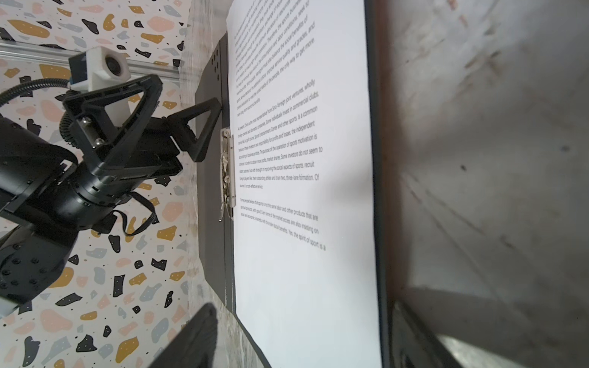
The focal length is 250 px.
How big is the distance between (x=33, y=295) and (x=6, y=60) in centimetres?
70.9

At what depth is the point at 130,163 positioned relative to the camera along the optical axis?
9.55 inches

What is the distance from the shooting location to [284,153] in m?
0.165

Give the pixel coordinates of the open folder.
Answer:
(214, 252)

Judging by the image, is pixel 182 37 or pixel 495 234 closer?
pixel 495 234

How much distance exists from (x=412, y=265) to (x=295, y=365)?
0.116 meters

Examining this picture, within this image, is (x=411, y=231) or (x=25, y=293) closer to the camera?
(x=411, y=231)

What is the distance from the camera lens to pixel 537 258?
59 mm

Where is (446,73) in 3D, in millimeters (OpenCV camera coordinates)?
(47, -32, 74)

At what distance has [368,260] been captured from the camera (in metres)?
0.105

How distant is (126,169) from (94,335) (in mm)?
705

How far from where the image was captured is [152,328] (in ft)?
2.494

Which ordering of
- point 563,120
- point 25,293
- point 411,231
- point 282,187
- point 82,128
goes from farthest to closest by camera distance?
point 25,293 → point 82,128 → point 282,187 → point 411,231 → point 563,120

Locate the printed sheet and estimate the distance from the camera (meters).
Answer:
(300, 133), 0.145 meters

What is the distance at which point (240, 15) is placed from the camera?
0.779 ft

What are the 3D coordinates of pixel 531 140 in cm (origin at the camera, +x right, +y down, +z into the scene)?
(5.7, -1.0, 5.8)

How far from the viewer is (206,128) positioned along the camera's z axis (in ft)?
1.030

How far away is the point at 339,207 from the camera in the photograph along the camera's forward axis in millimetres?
119

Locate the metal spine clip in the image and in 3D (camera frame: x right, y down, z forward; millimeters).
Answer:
[225,172], at (-79, -13, 297)

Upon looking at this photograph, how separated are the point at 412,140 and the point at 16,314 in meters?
0.944
